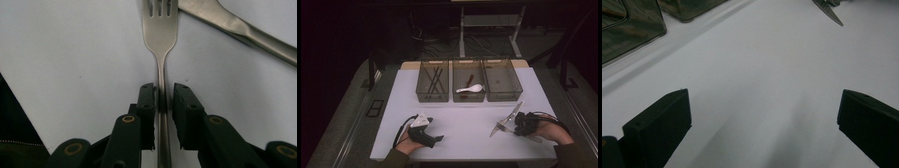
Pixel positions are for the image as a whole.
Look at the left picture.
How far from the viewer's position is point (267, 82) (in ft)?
0.351

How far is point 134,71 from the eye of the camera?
0.355 feet

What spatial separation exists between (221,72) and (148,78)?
0.167 feet

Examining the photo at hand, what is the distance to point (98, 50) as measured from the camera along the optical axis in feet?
0.350

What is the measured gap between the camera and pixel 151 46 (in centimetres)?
10.5

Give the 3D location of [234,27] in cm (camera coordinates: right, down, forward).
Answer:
(5.8, -3.8, 10.1)

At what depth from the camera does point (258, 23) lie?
0.340 ft

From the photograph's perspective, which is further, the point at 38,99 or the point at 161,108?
the point at 38,99

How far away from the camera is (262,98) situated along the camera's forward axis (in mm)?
109

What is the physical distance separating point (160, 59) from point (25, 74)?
0.323 feet

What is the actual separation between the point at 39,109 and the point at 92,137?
0.045 metres

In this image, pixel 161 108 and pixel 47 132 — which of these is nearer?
pixel 161 108

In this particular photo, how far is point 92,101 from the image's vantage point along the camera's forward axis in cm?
11.2

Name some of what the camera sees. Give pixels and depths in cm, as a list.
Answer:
- fork (160, 42): 10.4 cm
- knife (242, 29): 10.2 cm

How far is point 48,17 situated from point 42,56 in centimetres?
2.8

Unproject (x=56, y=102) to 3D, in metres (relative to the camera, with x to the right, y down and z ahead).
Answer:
(-0.068, 0.014, 0.112)

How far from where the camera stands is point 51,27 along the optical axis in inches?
4.14
